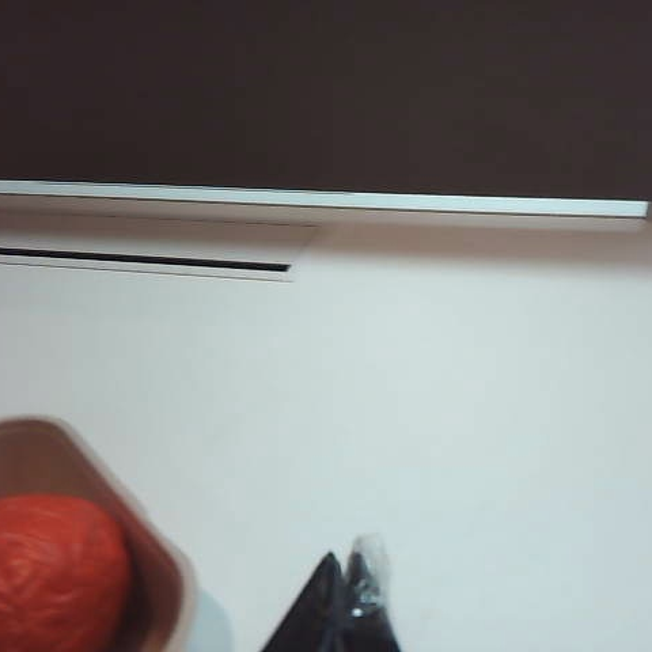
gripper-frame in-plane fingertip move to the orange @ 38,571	left by 4.7 in, down by 4.0 in
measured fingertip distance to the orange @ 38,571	6.8 in
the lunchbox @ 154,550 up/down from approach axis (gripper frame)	down by 4.8 in
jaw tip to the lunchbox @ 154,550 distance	7.1 in
